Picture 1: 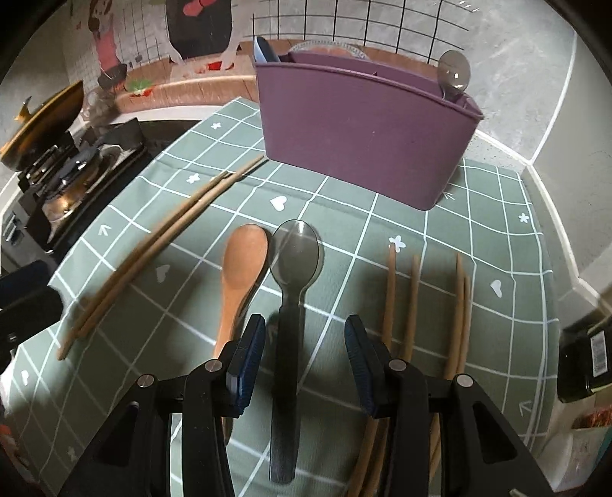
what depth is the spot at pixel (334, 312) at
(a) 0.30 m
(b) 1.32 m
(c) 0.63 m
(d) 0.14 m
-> (d)
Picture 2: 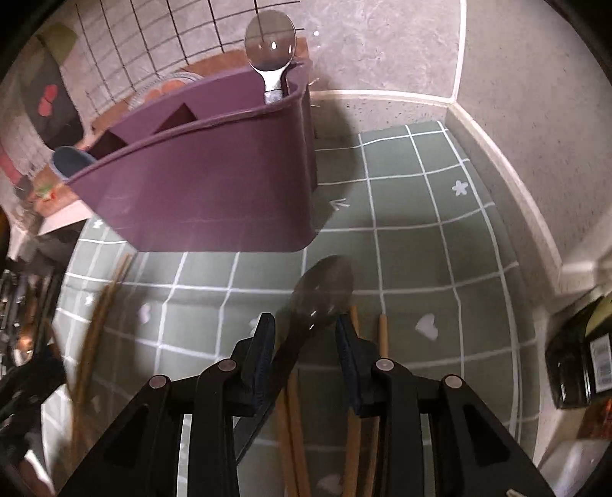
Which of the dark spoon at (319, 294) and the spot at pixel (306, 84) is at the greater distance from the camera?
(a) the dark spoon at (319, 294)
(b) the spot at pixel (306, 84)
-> (a)
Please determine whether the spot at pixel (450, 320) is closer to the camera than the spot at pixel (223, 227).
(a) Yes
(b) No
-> (a)
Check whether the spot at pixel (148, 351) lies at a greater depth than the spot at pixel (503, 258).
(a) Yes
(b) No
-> (a)
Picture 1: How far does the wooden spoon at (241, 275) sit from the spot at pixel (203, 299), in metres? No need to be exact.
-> 0.03 m
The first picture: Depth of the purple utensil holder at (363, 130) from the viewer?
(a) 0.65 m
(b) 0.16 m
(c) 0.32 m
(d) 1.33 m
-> (b)
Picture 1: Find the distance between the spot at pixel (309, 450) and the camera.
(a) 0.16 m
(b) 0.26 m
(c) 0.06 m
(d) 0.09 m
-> (d)
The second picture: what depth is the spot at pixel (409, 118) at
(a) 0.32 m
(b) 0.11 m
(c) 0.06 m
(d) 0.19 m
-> (d)
